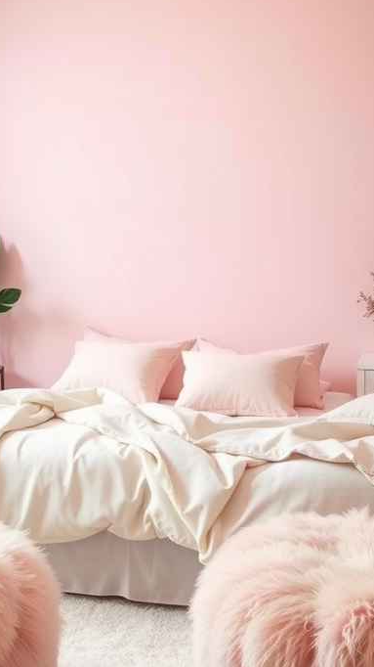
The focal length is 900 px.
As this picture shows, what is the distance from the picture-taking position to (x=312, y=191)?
4.61 m

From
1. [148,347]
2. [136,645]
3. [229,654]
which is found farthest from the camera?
[148,347]

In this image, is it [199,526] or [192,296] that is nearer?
[199,526]

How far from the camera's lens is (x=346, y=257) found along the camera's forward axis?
4.59m

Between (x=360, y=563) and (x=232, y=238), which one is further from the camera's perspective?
(x=232, y=238)

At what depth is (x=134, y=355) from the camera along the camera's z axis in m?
4.45

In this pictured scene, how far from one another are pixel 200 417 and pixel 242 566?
1124 mm

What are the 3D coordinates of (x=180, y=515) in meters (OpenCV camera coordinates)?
(-0.02, 0.56, 2.77)

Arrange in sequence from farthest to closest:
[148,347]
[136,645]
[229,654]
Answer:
[148,347], [136,645], [229,654]

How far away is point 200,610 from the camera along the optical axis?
2.14 m

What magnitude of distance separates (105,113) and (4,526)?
118 inches

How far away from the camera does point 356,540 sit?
86.5 inches

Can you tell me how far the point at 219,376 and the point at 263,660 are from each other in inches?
90.7

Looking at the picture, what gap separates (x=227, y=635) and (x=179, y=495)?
2.82 ft

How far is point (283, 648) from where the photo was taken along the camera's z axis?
1.85 metres

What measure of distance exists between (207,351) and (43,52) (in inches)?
73.7

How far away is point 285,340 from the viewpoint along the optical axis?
4705 mm

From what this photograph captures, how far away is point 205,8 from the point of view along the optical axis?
4687mm

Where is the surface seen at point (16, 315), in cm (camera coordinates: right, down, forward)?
(-97, -10, 512)

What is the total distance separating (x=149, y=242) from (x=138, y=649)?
8.63ft

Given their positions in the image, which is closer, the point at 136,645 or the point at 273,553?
the point at 273,553

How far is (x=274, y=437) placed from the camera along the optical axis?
294 cm

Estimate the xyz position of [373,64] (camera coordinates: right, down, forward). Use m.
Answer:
(0.92, -1.32, 4.48)
